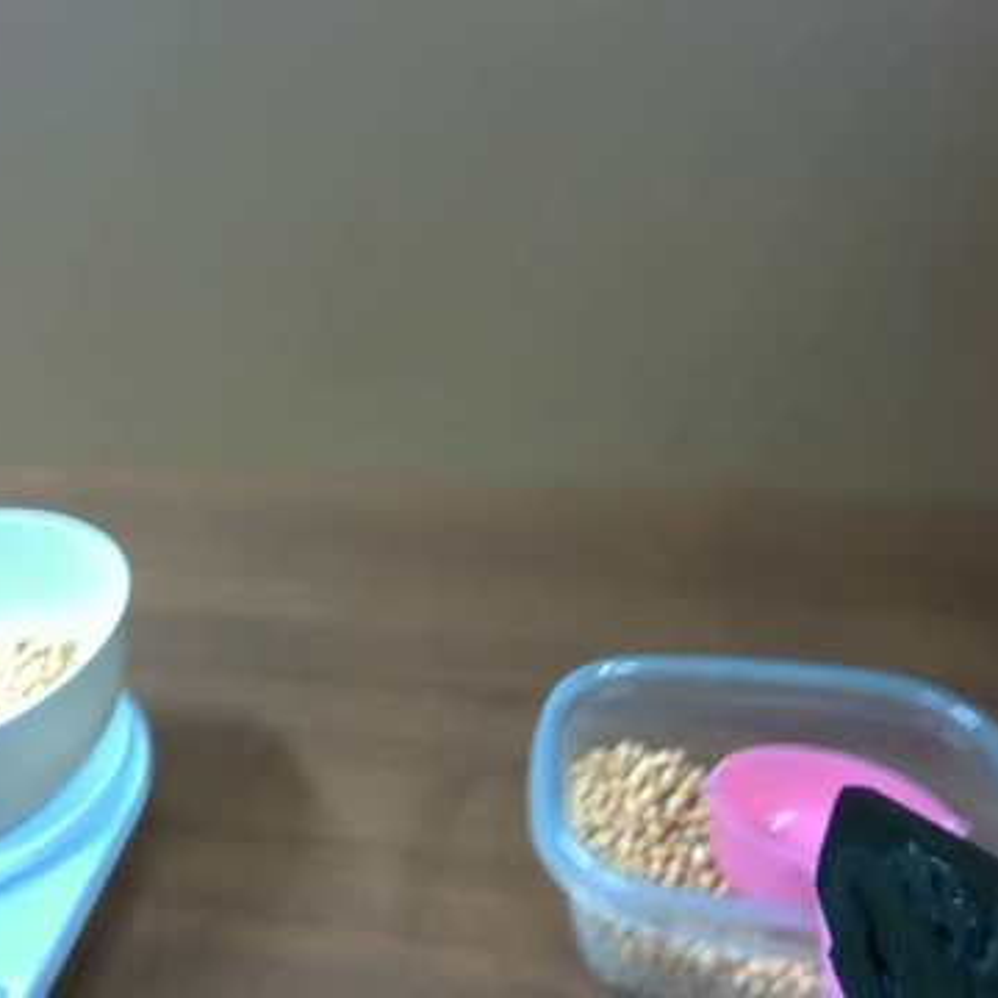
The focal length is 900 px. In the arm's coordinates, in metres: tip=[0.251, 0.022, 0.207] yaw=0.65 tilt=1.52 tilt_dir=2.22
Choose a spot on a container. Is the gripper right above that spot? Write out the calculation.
Container: at (672, 941)
Going straight down, the gripper lands: below the image
Offset right in the image ≈ 0.079 m
Offset up in the image ≈ 0.112 m
Image right, in the arm's axes = (cos(yaw), sin(yaw)) = (cos(0.65), sin(0.65)) = (0.796, 0.605)
Image up, in the arm's axes = (-sin(yaw), cos(yaw)) = (-0.605, 0.796)
Move = offset right × image right + offset up × image up = 0.079 × (0.796, 0.605) + 0.112 × (-0.605, 0.796) = (-0.005, 0.137) m
Target = tip + move = (0.251, 0.022) + (-0.005, 0.137) = (0.246, 0.159) m
Distance to move = √((-0.005)² + 0.137²) = 0.137 m
Lined up (within 0.02 m)? 0.137 ≥ 0.02, so no
